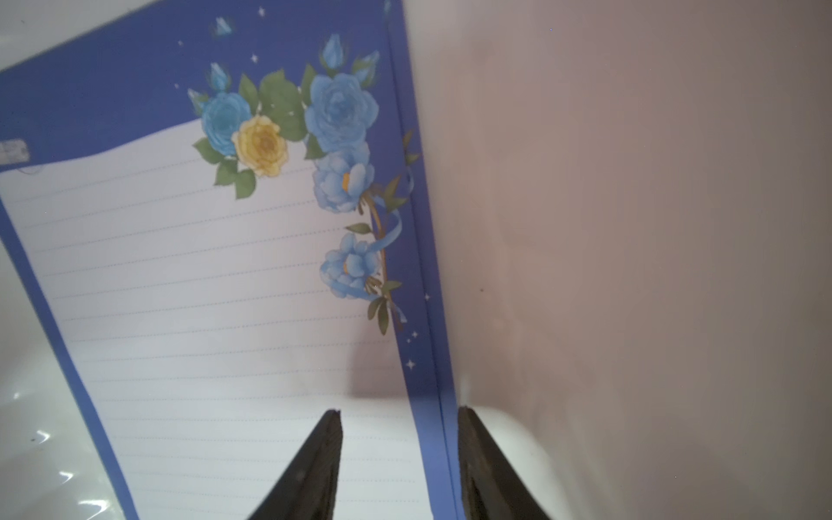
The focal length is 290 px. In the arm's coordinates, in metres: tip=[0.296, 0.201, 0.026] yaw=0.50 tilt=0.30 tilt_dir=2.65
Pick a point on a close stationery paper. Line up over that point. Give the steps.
Close stationery paper: at (218, 233)
Going straight down, the gripper lands at: (410, 394)
Error right in the picture: about -0.069 m
Error up in the picture: about 0.056 m
Picture right, in the arm's axes = (cos(yaw), sin(yaw)) = (cos(0.50), sin(0.50)) = (0.878, 0.479)
Picture up, in the arm's axes = (-sin(yaw), cos(yaw)) = (-0.479, 0.878)
Move = error right * picture right + error up * picture up = -0.069 * (0.878, 0.479) + 0.056 * (-0.479, 0.878) = (-0.087, 0.016) m
New position = tip + move = (0.296, 0.201) + (-0.087, 0.016) = (0.209, 0.217) m
Length of the move = sqrt((-0.087)^2 + 0.016^2) = 0.088 m
Lined up already (within 0.02 m)? 0.088 >= 0.02, so no
